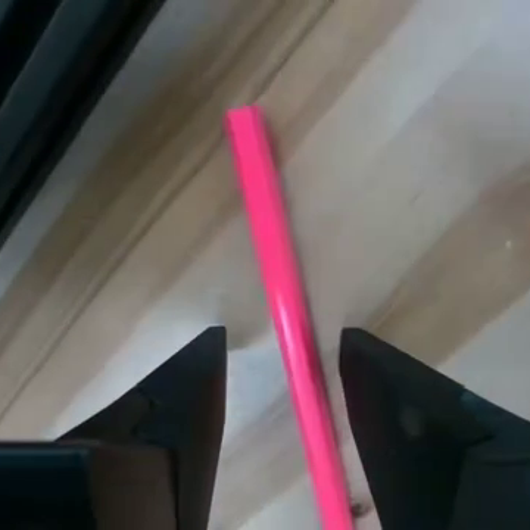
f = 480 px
The TCP reaches the pink stick at (278, 308) after a tool-frame translation of zero centimetres left, one centimetre up and zero centimetres back.
